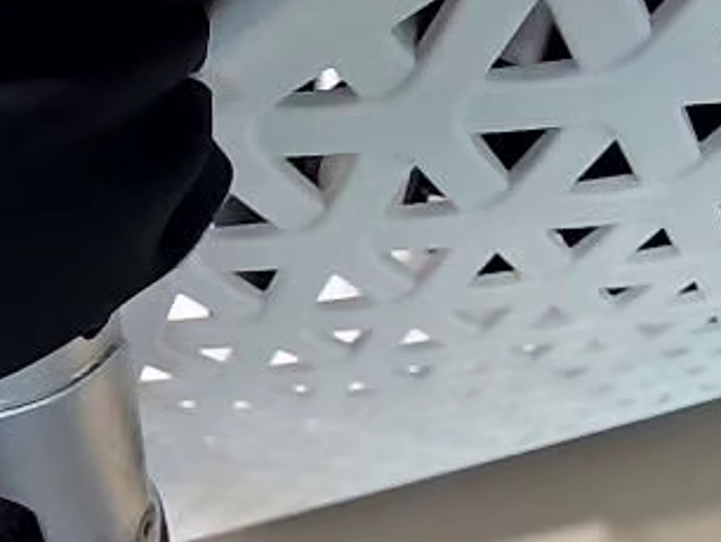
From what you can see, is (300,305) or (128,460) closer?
(128,460)

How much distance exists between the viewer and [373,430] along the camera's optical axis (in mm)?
141

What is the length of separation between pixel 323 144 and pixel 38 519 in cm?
5.1

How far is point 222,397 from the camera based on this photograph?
0.12 m

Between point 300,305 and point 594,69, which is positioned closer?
point 594,69

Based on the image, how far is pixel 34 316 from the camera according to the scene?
0.06 m

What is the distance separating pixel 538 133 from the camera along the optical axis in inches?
3.32

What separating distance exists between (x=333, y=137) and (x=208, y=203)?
0.055 feet

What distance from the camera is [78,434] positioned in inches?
2.65

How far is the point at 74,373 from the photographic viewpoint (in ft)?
0.21

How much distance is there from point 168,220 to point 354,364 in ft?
0.20

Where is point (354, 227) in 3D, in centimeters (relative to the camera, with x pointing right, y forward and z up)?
(-0.1, 9.1, 0.6)

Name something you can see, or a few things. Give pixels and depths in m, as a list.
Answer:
- basket wall [606,220]: 0.098 m

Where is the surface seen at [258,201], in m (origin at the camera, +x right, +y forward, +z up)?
(-0.012, 0.085, 0.008)

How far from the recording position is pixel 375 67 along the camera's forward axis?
72 mm

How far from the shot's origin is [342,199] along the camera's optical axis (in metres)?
0.09

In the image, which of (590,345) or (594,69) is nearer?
(594,69)
